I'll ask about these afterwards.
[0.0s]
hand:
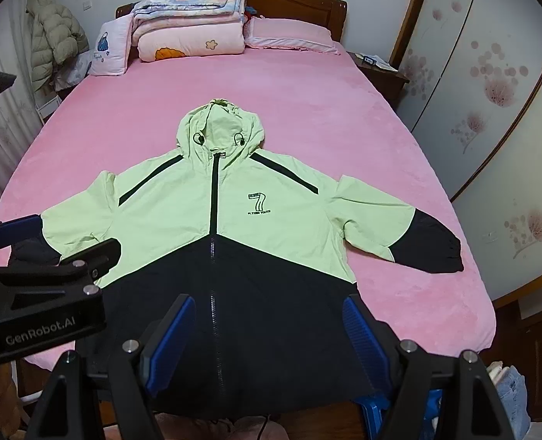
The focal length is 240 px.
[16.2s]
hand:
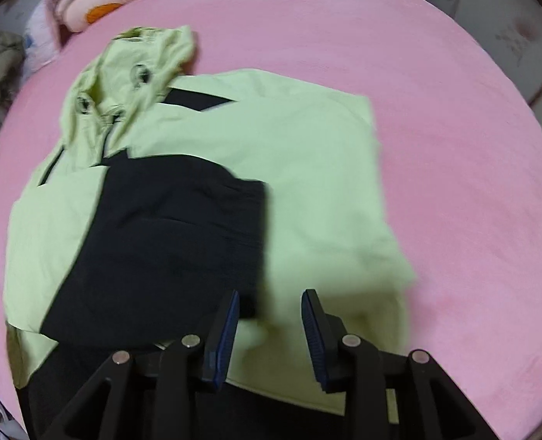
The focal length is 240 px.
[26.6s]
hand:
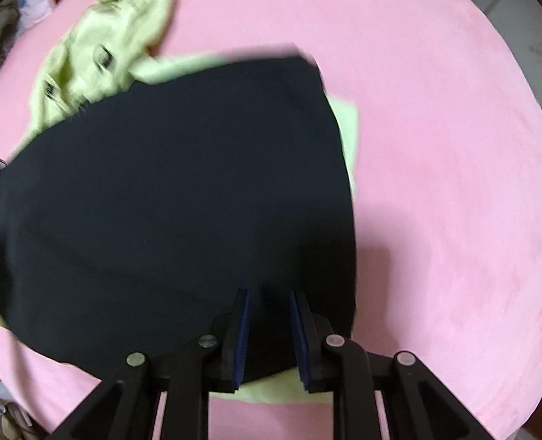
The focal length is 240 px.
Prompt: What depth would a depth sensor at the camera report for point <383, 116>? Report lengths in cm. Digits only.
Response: 16.5

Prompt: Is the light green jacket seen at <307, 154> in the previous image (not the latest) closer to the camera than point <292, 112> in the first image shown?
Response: yes

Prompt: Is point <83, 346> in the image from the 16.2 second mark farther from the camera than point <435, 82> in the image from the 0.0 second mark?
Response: no

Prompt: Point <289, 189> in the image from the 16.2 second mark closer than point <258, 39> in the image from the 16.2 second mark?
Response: yes

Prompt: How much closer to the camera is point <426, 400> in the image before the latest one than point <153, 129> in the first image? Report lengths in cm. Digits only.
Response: 61.6

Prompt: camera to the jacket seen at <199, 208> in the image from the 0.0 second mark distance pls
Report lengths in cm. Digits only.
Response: 49.3

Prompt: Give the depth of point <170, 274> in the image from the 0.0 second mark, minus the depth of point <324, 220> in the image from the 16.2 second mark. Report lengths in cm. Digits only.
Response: 23.7

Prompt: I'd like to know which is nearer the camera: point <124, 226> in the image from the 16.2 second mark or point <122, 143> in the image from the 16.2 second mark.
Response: point <124, 226> in the image from the 16.2 second mark

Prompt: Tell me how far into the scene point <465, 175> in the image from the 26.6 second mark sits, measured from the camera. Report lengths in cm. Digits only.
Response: 15.3

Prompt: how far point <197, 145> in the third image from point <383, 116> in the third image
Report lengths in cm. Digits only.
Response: 14.9

